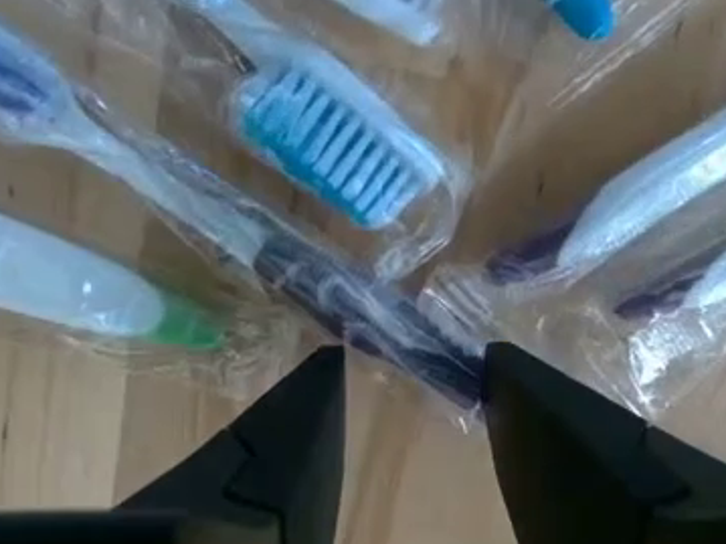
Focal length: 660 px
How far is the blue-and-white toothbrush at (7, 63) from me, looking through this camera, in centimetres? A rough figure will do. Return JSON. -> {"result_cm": 9}
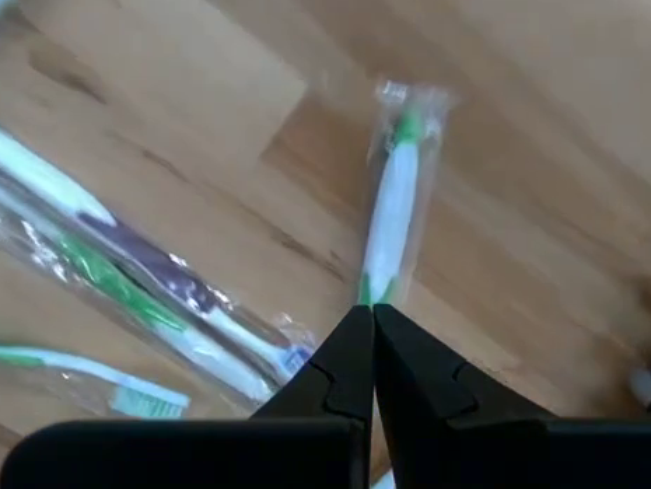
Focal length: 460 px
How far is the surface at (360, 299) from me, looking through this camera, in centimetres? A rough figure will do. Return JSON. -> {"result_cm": 19}
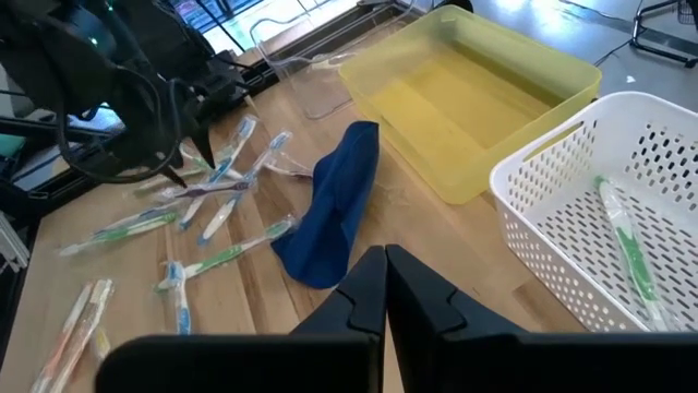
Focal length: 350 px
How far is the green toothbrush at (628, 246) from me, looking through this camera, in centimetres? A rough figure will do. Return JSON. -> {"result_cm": 28}
